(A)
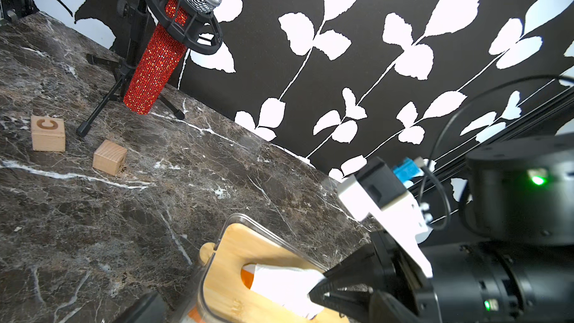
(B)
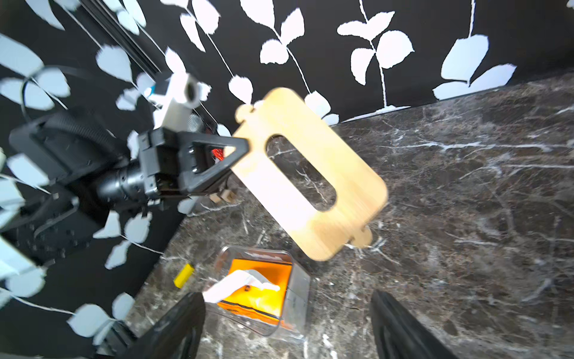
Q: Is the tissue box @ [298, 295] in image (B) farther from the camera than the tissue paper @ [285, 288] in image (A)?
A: yes
